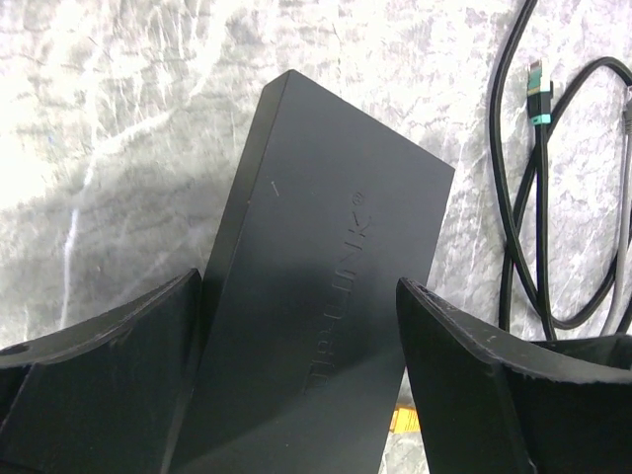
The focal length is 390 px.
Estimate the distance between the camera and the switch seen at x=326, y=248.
0.152 meters
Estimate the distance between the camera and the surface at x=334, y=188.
0.151 meters
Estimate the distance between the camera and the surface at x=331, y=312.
0.156 meters
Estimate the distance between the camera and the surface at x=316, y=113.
0.143 meters
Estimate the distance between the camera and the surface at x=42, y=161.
0.125 meters
